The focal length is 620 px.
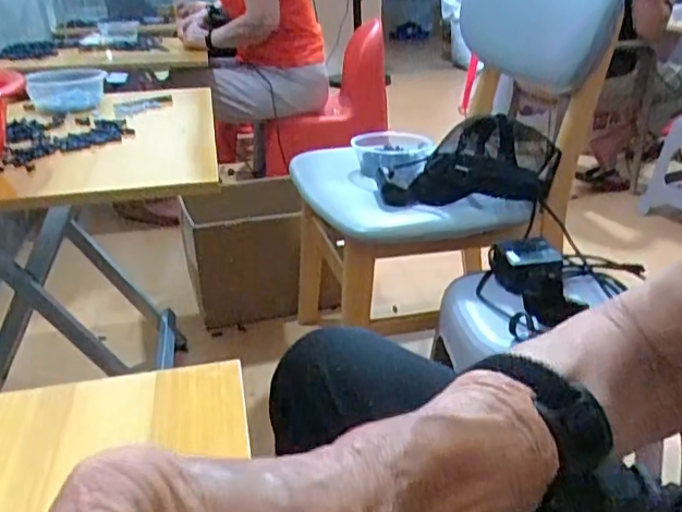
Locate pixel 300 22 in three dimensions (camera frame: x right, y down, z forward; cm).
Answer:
(-10.5, -60.3, 159.6)

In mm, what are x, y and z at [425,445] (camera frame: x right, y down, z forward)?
(29, 65, 213)

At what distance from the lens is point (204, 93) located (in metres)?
1.160

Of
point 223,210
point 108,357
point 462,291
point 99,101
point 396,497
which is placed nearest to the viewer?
point 396,497

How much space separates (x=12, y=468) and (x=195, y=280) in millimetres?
1078

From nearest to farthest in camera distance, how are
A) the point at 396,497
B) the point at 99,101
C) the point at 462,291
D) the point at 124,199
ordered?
the point at 396,497 < the point at 124,199 < the point at 462,291 < the point at 99,101

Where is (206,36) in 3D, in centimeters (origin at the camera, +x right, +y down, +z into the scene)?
(-42.3, -69.1, 194.8)

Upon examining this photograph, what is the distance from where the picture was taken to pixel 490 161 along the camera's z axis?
1.018 metres

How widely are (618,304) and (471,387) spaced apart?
0.341ft

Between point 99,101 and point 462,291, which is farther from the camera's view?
point 99,101

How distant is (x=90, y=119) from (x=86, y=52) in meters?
1.121

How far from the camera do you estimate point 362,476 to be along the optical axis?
0.188 m

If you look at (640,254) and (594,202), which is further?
(594,202)

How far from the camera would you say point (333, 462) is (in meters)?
0.188

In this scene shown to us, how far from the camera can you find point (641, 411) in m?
0.304

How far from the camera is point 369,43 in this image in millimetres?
1677

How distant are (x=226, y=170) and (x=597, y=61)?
1644mm

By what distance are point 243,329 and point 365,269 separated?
0.538m

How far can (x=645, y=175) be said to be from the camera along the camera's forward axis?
81.33 inches

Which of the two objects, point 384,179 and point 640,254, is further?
point 640,254

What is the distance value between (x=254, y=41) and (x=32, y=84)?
0.755m

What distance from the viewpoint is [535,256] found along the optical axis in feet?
2.917

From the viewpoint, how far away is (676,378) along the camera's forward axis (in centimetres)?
29.6
